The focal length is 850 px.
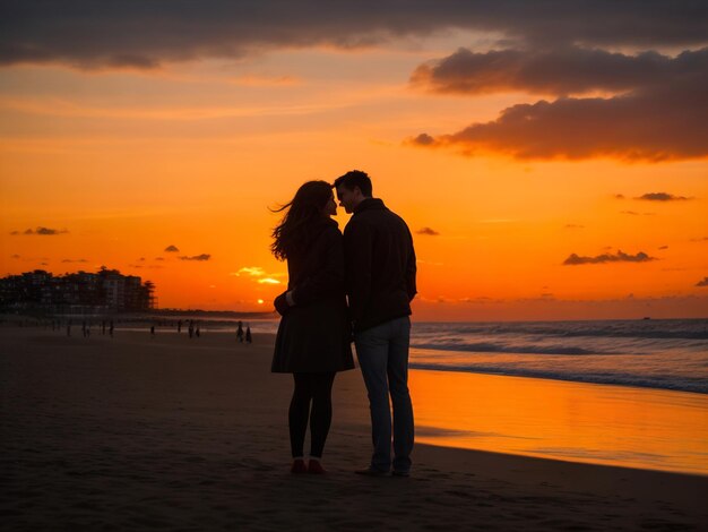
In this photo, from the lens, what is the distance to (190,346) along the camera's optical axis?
4697 cm

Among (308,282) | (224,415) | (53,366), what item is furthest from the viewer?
(53,366)

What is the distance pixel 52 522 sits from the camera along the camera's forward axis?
14.3ft

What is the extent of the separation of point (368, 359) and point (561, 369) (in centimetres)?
2094

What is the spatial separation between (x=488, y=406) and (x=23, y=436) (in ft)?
27.5

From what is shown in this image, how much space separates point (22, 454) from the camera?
651 centimetres

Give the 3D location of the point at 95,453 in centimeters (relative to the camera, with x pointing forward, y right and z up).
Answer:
(671, -205, -148)

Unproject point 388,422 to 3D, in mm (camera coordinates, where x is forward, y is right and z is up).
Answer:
(6242, 254, -1154)

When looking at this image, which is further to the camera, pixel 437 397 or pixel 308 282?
pixel 437 397

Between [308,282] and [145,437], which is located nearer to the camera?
[308,282]

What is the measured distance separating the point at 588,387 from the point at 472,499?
14409 millimetres

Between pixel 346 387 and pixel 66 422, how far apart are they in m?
9.39

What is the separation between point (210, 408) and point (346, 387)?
5978 millimetres

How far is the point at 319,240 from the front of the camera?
6.12m

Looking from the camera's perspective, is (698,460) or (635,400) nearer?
(698,460)

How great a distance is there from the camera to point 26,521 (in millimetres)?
4363

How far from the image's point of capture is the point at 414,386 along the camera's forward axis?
61.0 feet

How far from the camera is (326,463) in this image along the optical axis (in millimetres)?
6879

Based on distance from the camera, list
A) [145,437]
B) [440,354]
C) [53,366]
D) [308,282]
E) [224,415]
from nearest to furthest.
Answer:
[308,282]
[145,437]
[224,415]
[53,366]
[440,354]

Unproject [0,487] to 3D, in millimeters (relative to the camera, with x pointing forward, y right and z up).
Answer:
(5207, -2172, -1359)

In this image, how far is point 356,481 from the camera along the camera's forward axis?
19.6 ft

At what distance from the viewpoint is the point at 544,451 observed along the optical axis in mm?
8758

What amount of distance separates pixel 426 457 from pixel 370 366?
1982mm
